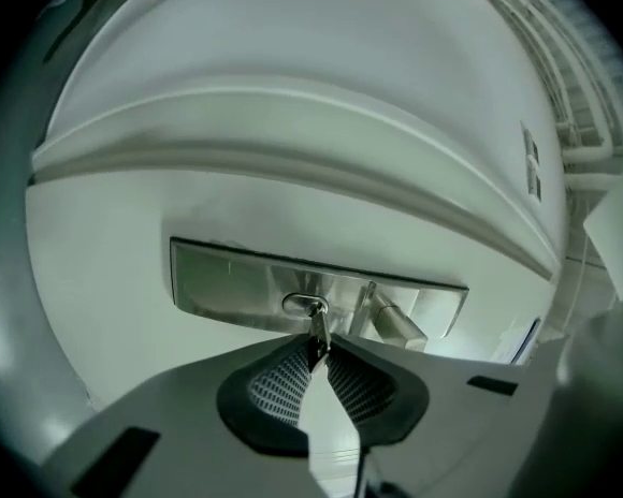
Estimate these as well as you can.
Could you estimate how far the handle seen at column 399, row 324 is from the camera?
10.8 cm.
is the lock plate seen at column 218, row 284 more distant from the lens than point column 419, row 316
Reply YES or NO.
NO.
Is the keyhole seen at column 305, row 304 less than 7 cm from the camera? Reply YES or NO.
NO.
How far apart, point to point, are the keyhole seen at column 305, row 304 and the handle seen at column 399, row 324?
7.6 cm.
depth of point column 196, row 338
13.8 cm.
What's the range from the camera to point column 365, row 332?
13.4 cm.
